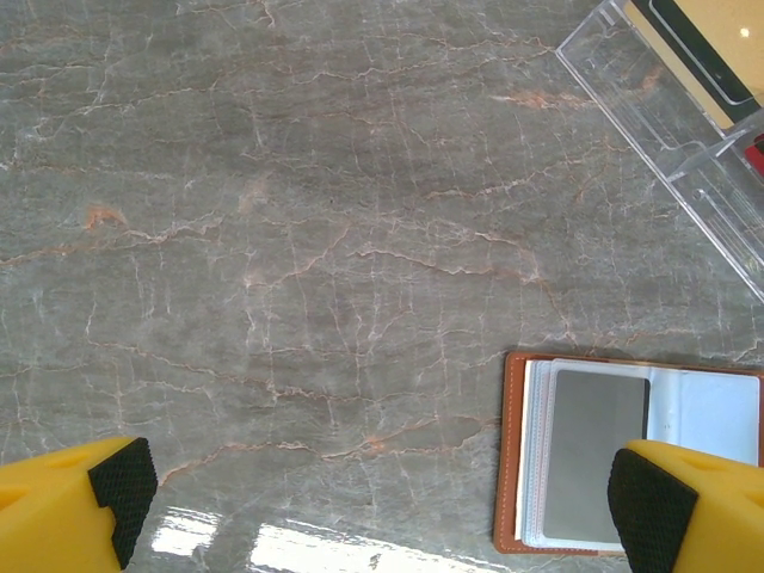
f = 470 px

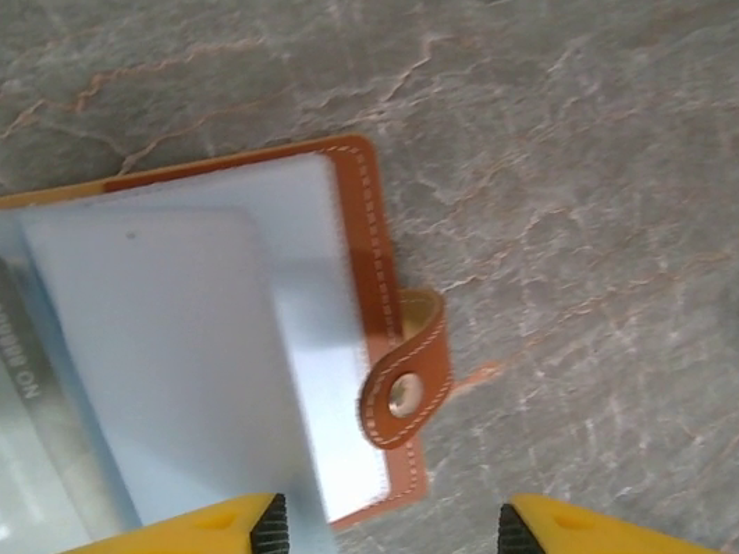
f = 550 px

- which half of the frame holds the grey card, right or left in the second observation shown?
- left
